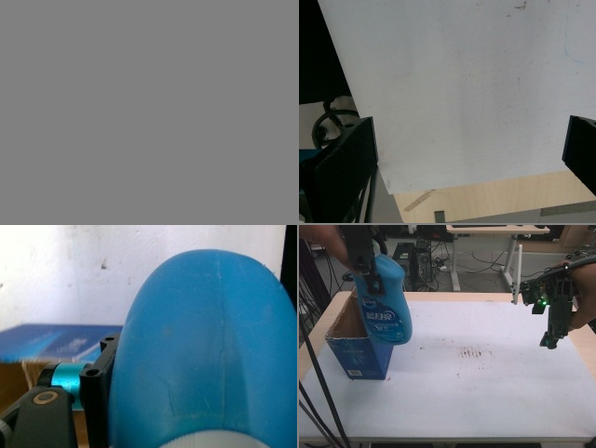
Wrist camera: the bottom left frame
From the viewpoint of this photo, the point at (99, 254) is 37.2 centimetres away.
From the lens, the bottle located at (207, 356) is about 6.7 centimetres away.
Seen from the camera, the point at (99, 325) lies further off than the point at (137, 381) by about 32.3 centimetres.
